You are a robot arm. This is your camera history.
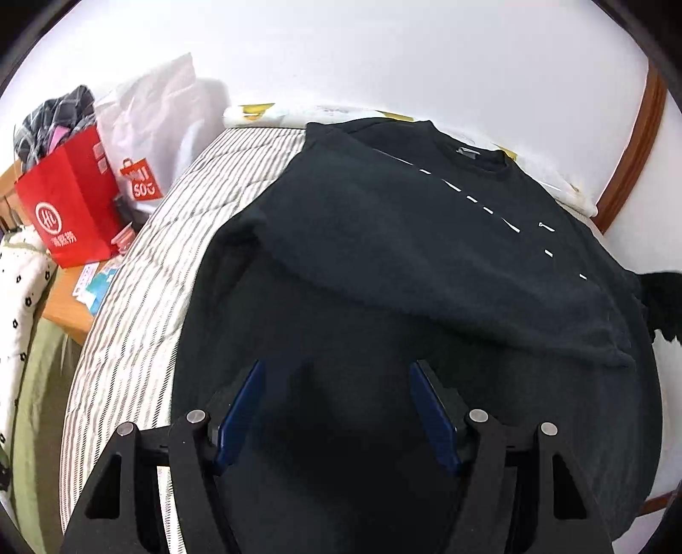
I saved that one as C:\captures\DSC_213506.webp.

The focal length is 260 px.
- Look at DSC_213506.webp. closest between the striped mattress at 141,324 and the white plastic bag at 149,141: the striped mattress
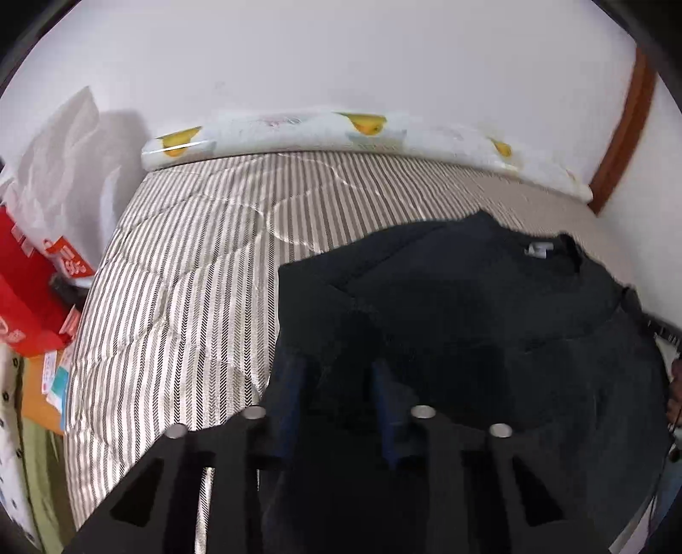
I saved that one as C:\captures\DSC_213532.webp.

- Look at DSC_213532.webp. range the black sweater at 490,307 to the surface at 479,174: 27.0 cm
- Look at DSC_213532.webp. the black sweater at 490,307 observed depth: 16.6 cm
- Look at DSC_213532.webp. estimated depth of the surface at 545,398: 13.3 cm
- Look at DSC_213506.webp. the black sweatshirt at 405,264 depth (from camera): 20.4 cm
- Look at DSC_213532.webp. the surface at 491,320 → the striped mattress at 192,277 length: 22.3 cm
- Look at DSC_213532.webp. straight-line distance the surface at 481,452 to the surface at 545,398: 13.6 cm
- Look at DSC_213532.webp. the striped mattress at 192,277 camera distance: 18.0 cm
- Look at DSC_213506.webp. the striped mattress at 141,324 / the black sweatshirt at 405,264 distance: 21.3 cm
